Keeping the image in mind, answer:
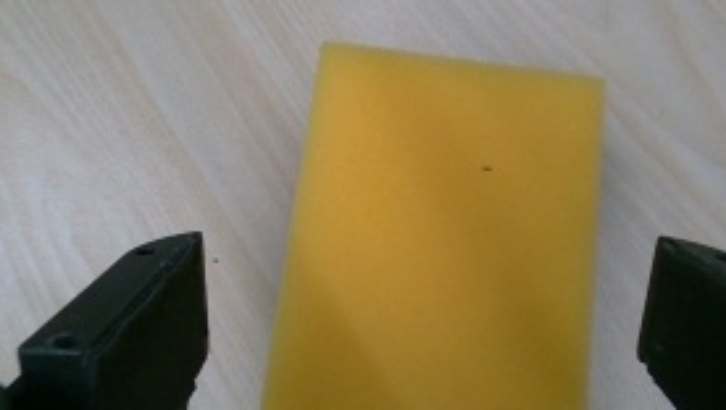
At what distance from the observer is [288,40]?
0.176m

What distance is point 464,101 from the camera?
0.136 m

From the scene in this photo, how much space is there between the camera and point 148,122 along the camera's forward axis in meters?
0.170

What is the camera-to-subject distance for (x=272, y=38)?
6.93 inches

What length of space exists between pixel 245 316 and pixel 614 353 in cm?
10.1

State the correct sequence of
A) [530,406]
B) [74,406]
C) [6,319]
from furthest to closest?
[6,319] > [530,406] > [74,406]

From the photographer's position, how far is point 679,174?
0.165m

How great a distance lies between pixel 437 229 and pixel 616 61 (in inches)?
3.53

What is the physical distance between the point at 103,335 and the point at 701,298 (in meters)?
0.079

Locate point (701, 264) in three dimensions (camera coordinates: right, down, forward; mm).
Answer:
(48, 9, 81)

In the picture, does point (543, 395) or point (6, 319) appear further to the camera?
point (6, 319)

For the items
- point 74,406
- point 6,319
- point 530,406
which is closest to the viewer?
point 74,406

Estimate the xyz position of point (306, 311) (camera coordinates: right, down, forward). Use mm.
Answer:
(-12, 23, 125)

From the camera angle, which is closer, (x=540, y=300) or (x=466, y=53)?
(x=540, y=300)

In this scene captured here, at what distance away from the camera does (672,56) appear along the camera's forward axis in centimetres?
17.4

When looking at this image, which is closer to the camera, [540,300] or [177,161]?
[540,300]

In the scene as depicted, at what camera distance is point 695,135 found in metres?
0.168

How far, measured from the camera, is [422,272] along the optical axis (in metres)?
0.127

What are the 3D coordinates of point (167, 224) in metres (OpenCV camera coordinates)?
(-0.056, 0.006, 0.163)

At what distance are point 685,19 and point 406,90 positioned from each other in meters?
0.102

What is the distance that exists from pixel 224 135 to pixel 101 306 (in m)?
0.103

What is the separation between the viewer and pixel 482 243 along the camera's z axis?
128 mm
